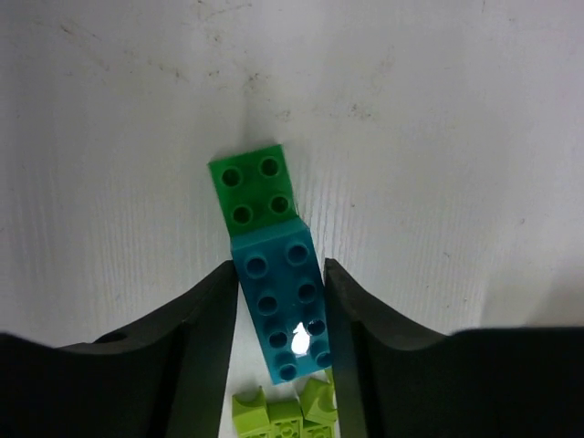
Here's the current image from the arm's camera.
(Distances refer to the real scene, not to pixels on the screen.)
Can you estimate how far pixel 477,301 is from pixel 506,276? -> 2.1 centimeters
I want to know how far pixel 506,276 is from the camera. -> 19.5 centimeters
What is the Euclidean distance between pixel 273,166 and pixel 559,231? -> 16.3 centimeters
Measure how much further back pixel 477,301 is relative to pixel 267,19. -> 4.6 centimeters
which one is more distant pixel 559,231 or pixel 56,235 -> Pixel 559,231
